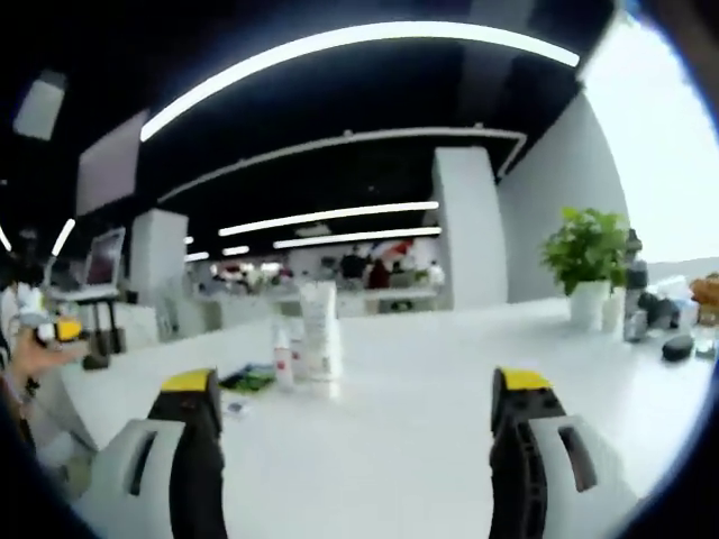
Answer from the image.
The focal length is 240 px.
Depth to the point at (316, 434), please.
25 cm
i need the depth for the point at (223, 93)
163 cm
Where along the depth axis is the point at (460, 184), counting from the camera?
260 cm
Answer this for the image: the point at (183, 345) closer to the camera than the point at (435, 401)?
no
